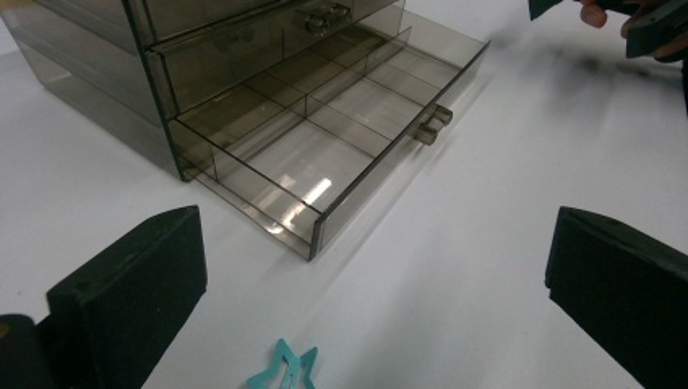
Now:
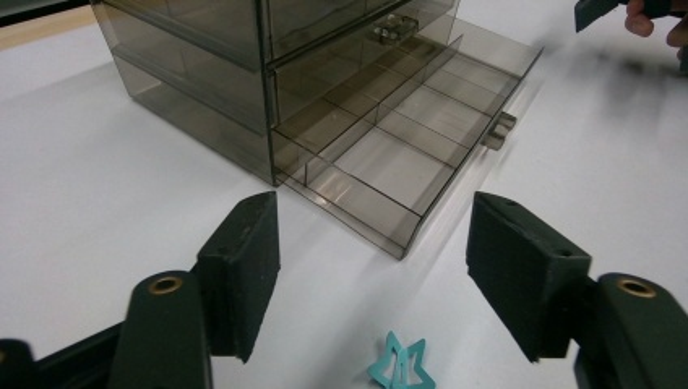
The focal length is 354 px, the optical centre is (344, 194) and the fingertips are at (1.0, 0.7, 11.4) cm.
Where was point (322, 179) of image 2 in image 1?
[232, 174]
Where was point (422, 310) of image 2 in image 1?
[324, 315]
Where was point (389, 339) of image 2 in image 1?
[279, 347]
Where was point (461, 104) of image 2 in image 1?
[403, 98]
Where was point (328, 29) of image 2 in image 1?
[232, 12]
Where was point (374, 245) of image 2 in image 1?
[283, 245]
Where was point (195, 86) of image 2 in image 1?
[93, 72]
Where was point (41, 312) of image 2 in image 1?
out of view
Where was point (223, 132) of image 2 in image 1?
[132, 123]
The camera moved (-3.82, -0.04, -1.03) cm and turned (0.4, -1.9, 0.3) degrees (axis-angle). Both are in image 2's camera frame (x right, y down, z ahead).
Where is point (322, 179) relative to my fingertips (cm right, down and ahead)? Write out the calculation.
Same point in image 1: (232, 174)
Lens distortion: small
Without the rotation = (232, 174) rotated by (-0.4, 1.9, -0.3) degrees = (245, 177)
Disparity in x = 245 - 322 = -77 px
Pixels from centre = 245 - 344 = -99 px
Depth = (focal length * move right - pixels from centre * move ahead) / disparity = (354 * (-3.82) - (-99) * (-1.03)) / (-77) = (-1352.28 - 101.97) / (-77) = -1454.25 / (-77) = 18.9 cm
Right of the camera = (x - centre x) * depth / focal length = (322 - 344) * 18.9 / 354 = -1.2 cm
Down from the camera = (y - centre y) * depth / focal length = (179 - 194) * 18.9 / 354 = -0.8 cm
From the fingertips = (right, down, depth) - fingertips = (-1.2, -0.8, 18.9) - (1.0, 0.7, 11.4) = (-2.2, -1.5, 7.5) cm
Is that point where the fingertips would close? no
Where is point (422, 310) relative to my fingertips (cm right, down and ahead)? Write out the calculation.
Same point in image 1: (324, 315)
Lens distortion: small
Without the rotation = (324, 315) rotated by (-0.4, 1.9, -0.3) degrees = (336, 318)
Disparity in x = 336 - 422 = -86 px
Pixels from centre = 336 - 344 = -8 px
Depth = (focal length * move right - pixels from centre * move ahead) / disparity = (354 * (-3.82) - (-8) * (-1.03)) / (-86) = (-1352.28 - 8.24) / (-86) = -1360.52 / (-86) = 15.8 cm
Right of the camera = (x - centre x) * depth / focal length = (422 - 344) * 15.8 / 354 = 3.5 cm
Down from the camera = (y - centre y) * depth / focal length = (310 - 194) * 15.8 / 354 = 5.2 cm
From the fingertips = (right, down, depth) - fingertips = (3.5, 5.2, 15.8) - (1.0, 0.7, 11.4) = (2.5, 4.5, 4.4) cm
Is that point where the fingertips would close? no
